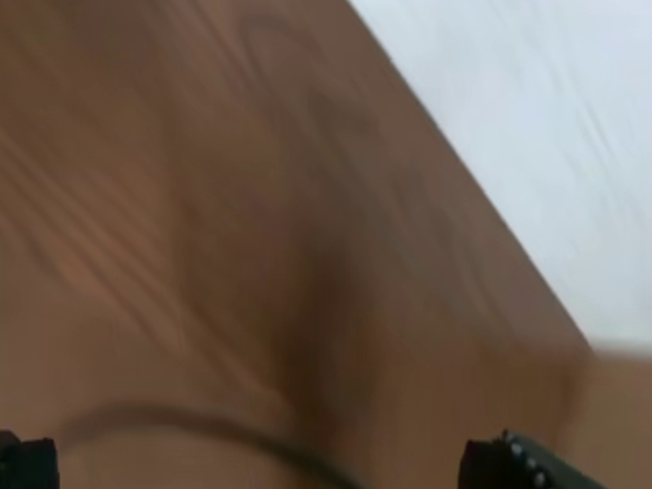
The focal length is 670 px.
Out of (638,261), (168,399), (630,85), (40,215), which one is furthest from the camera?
(638,261)

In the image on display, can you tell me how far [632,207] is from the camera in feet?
2.398

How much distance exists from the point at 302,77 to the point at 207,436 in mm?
303

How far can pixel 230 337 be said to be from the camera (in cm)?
51.8

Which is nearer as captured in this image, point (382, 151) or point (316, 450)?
point (316, 450)

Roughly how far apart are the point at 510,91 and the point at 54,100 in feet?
1.377

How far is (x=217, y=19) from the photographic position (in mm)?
495

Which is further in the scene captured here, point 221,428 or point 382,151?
point 382,151

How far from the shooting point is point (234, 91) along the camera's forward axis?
1.676 feet

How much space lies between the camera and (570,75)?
0.599 meters

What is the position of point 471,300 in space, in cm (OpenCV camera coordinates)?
(16.6, 6.5, 79.9)

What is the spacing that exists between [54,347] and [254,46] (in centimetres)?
27.6

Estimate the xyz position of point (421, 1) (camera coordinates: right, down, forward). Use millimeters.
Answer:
(80, -209, 580)

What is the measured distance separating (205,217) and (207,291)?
0.056m

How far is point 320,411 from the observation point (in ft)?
1.979

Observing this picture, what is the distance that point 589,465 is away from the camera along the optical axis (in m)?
0.983

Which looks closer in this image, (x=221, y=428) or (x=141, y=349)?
(x=141, y=349)

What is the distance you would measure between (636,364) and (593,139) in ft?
1.641

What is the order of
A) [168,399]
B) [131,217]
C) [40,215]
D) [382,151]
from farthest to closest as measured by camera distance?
[382,151] → [168,399] → [131,217] → [40,215]

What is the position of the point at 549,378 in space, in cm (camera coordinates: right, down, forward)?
(30.9, 18.7, 97.2)

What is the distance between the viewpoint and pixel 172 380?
47.8 cm

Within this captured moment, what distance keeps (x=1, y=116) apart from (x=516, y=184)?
0.562m

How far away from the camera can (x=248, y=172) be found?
525mm
